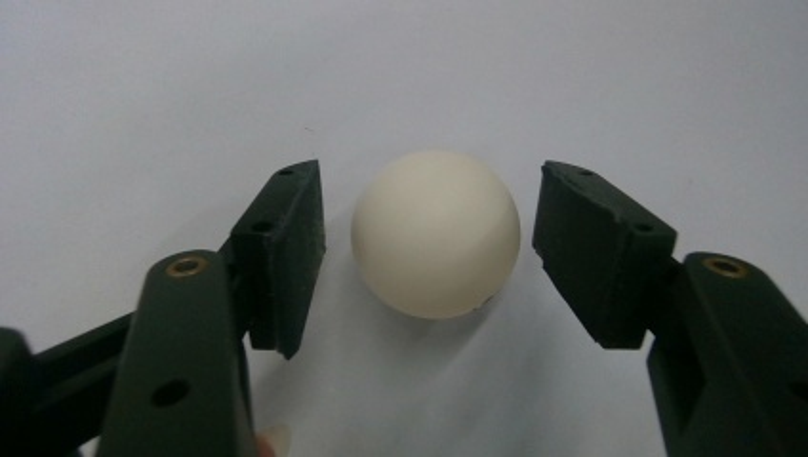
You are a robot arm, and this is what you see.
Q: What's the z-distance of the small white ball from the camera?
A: 0.084 meters.
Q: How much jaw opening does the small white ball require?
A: 0.035 meters.
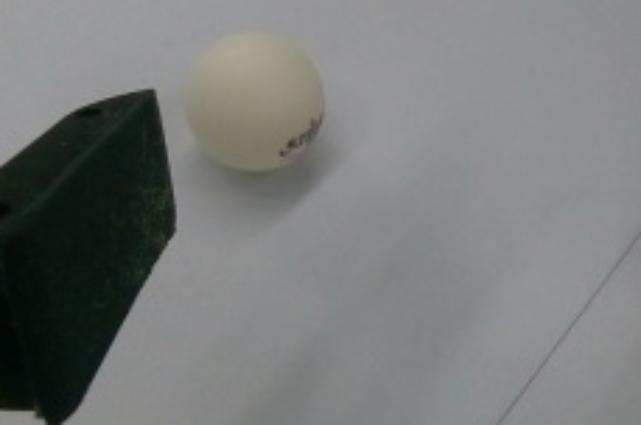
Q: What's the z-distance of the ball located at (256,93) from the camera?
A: 0.162 meters.
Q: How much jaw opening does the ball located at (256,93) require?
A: 0.038 meters.
